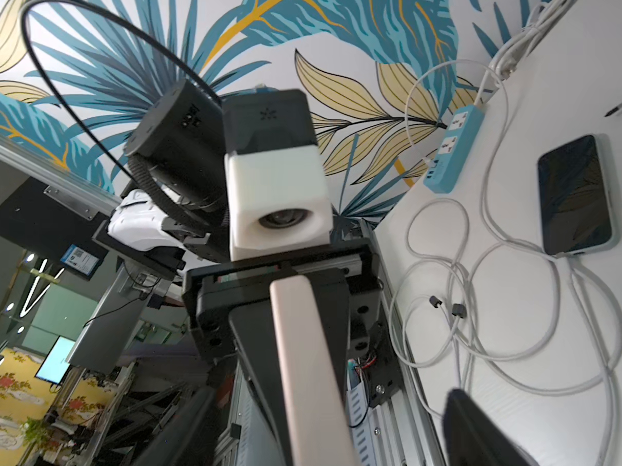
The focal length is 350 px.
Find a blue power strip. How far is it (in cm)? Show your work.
Location: (461, 132)
Edge pixels: (434, 192), (473, 105)
Apparent size = √((473 - 434)² + (192 - 105)²) = 95 px
Actual size ≈ 16.6 cm
Depth = focal length · actual size / apparent size = 350 · 16.6 / 95 = 61.2 cm
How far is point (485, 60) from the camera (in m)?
0.694
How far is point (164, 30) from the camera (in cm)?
61.6
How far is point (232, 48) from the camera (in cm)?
64.1
